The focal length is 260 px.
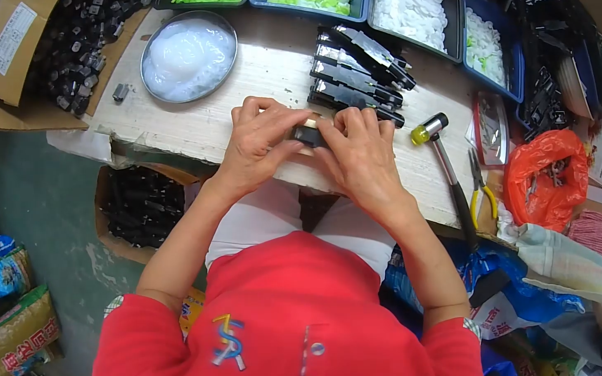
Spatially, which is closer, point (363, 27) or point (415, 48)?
point (363, 27)

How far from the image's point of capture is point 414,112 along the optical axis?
33.0cm

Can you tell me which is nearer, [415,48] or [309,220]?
[415,48]

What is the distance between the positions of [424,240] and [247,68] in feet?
1.019

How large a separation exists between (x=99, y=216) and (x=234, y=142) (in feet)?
2.155

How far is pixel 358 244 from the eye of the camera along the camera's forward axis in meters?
0.474

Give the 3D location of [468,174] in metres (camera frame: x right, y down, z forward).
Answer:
(0.271, -0.023, 0.347)

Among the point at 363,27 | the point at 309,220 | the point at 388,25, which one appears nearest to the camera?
the point at 363,27

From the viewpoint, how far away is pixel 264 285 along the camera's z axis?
0.932ft

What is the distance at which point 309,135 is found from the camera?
0.967 ft

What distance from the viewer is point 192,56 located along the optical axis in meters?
0.278

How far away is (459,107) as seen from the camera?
333mm

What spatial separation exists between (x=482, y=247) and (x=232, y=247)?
1.550ft

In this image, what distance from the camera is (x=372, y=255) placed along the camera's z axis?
0.476 meters

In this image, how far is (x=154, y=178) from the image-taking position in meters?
0.653

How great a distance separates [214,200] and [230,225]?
0.620 feet

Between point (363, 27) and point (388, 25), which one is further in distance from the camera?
point (388, 25)

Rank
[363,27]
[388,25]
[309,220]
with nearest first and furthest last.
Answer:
[363,27] → [388,25] → [309,220]

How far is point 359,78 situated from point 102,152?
388mm

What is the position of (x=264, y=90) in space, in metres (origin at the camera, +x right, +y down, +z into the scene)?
(-0.047, -0.129, 0.318)

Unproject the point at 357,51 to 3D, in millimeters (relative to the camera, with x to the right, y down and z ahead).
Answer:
(75, -171, 281)

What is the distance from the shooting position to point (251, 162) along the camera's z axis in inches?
9.92

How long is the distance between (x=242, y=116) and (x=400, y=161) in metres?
0.221
